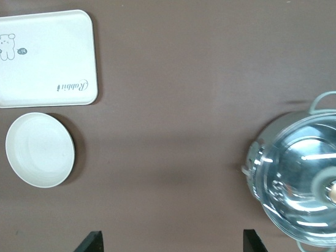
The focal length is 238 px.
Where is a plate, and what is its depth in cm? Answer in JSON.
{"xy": [38, 149], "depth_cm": 64.1}
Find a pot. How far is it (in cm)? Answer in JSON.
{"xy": [322, 178], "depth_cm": 38.2}
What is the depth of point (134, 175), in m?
0.61
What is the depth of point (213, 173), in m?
0.58
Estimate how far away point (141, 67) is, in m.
0.56
